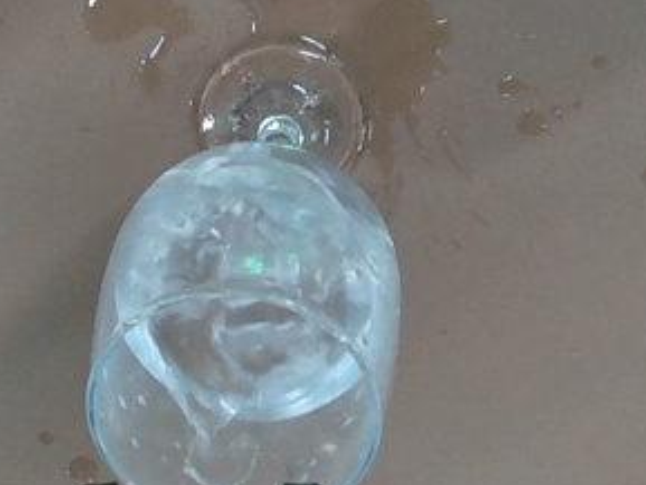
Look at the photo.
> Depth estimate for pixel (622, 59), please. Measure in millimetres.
I'd estimate 344 mm.
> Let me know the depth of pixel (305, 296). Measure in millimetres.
It's roughly 204 mm from the lens.
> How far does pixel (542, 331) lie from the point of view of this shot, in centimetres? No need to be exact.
About 40 cm.
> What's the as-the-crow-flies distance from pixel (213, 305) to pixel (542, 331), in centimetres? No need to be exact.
~24 cm
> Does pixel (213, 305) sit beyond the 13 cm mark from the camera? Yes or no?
yes
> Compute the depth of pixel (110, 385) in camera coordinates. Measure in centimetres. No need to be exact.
Close to 20 cm.
